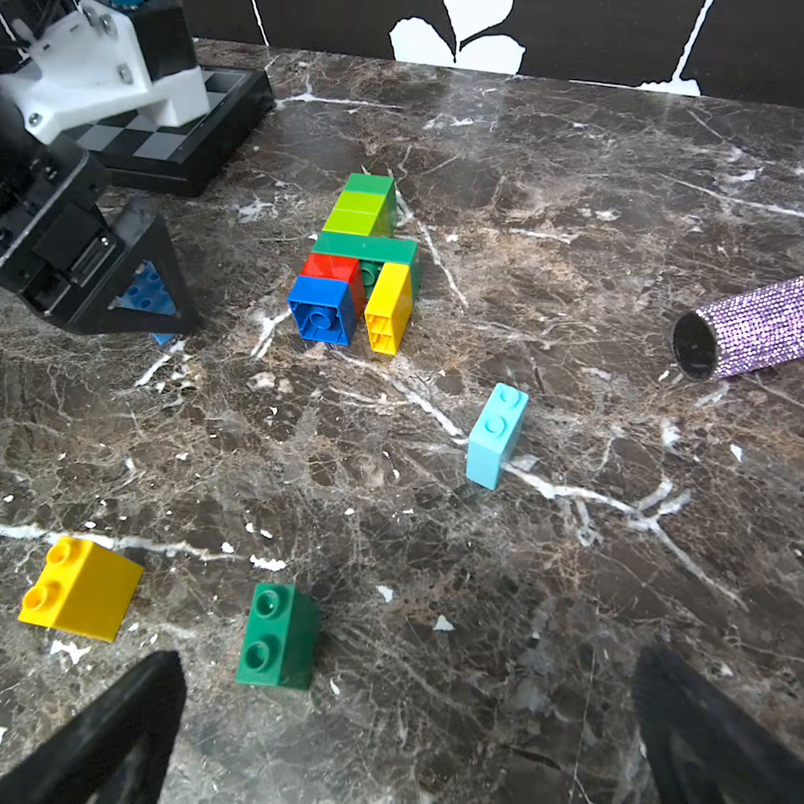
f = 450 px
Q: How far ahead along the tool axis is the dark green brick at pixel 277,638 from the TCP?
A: 0.048m
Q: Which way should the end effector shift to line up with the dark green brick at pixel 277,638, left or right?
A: left
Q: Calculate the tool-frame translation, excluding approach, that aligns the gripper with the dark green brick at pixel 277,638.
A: left 0.045m, down 0.052m
